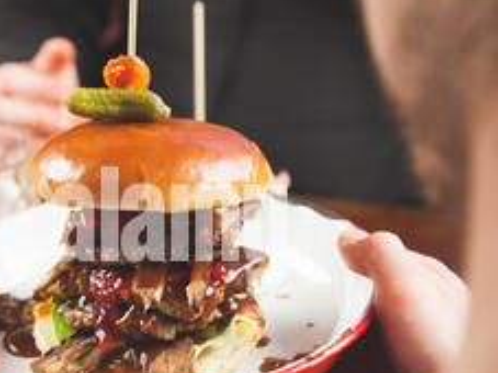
The real-world distance between the glossy brioche bun @ (x=152, y=167) and the green garnish @ (x=119, y=106) is approximately 40mm.
In the depth comparison of the green garnish @ (x=119, y=106) and the burger @ (x=143, y=260), the closer one is the green garnish.
Between the point at (x=58, y=360) and the burger @ (x=143, y=260), the distance is 69mm.
From the viewpoint of this photo, the glossy brioche bun @ (x=152, y=167) is 580mm away.
The point at (x=185, y=227) lies at roughly 640mm from the camera.
